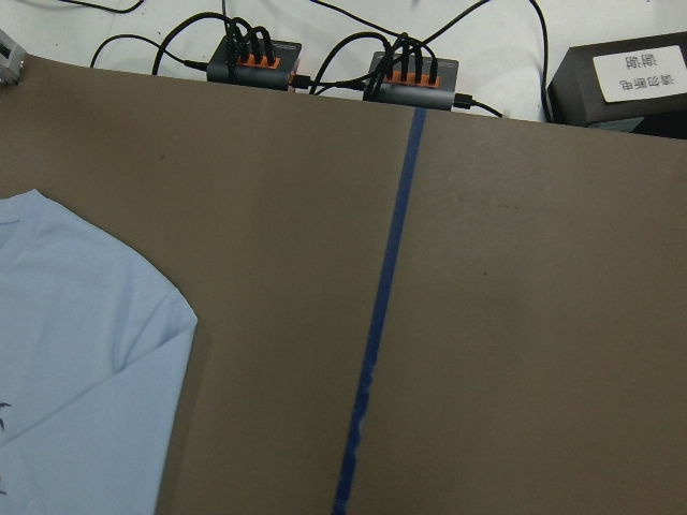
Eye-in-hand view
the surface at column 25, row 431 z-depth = 39.2 cm
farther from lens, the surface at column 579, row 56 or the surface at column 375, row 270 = The surface at column 579, row 56
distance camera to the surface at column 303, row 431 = 37.4 cm
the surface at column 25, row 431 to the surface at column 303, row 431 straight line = 22.3 cm
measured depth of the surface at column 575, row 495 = 34.7 cm
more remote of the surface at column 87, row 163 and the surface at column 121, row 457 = The surface at column 87, row 163
